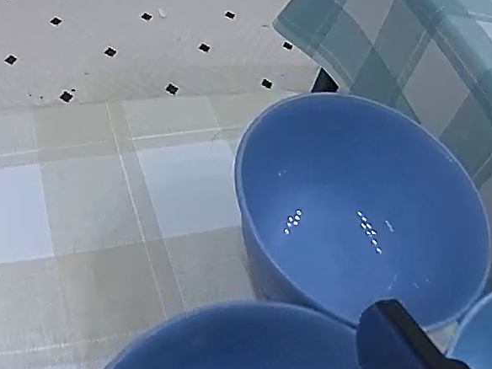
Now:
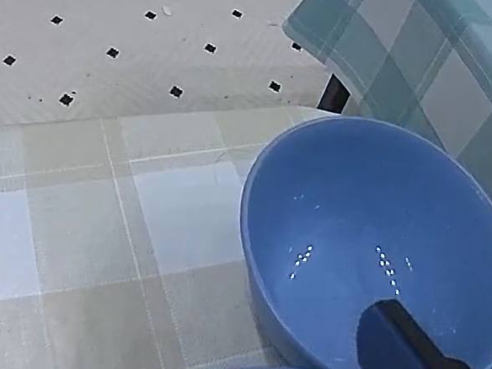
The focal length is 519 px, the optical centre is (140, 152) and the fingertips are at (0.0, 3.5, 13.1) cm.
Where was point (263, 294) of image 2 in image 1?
[260, 246]
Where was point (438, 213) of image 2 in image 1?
[417, 184]
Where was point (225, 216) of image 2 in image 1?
[222, 186]
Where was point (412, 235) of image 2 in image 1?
[393, 203]
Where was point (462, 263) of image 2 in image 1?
[439, 225]
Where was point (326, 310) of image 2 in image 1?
[317, 268]
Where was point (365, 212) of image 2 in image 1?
[348, 181]
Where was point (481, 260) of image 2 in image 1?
[456, 222]
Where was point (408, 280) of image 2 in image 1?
[390, 243]
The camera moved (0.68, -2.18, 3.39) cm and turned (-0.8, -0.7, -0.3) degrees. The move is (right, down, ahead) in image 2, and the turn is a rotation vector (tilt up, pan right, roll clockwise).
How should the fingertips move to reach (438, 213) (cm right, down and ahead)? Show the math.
Same point in image 1: (417, 184)
Lens distortion: too large to triangulate
Depth ≈ 28.0 cm
Right of the camera ≈ 18.3 cm
Down from the camera ≈ 3.8 cm
From the fingertips = (right, down, depth) − fingertips = (18.3, 3.8, 28.0) − (0.0, 3.5, 13.1) = (18.3, 0.3, 14.9) cm
Between the fingers? no
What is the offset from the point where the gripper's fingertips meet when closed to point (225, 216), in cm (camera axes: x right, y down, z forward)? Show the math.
Same point in image 1: (222, 186)
Lens distortion: small
Corrected for the turn = (222, 186) rotated by (0.8, 0.7, 0.3) degrees = (228, 179)
Shift in y = 179 − 216 = -37 px
Pixels from centre = 179 − 152 = 27 px
Depth = (focal length × move down − pixels from centre × move ahead) ÷ shift = (519 × (-2.18) − 27 × 3.39) ÷ (-37) = (-1131.42 − 91.53) ÷ (-37) = -1222.95 ÷ (-37) = 33.1 cm
Right of the camera = (x − centre x) × depth ÷ focal length = (225 − 140) × 33.1 ÷ 519 = 5.4 cm
Down from the camera = (y − centre y) × depth ÷ focal length = (216 − 152) × 33.1 ÷ 519 = 4.1 cm
From the fingertips = (right, down, depth) − fingertips = (5.4, 4.1, 33.1) − (0.0, 3.5, 13.1) = (5.4, 0.6, 20.0) cm
Between the fingers? no
